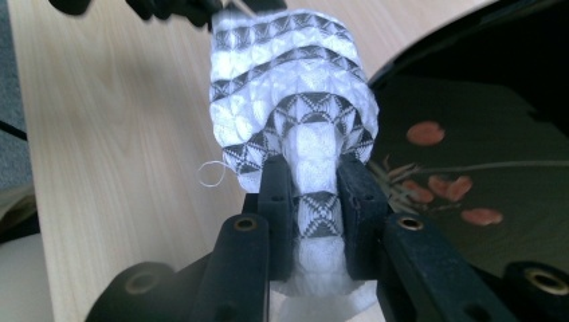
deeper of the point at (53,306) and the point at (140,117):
the point at (140,117)
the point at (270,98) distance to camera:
0.10 meters
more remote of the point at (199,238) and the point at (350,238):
the point at (199,238)
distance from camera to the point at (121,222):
0.22 meters
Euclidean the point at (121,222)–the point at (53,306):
0.07 meters
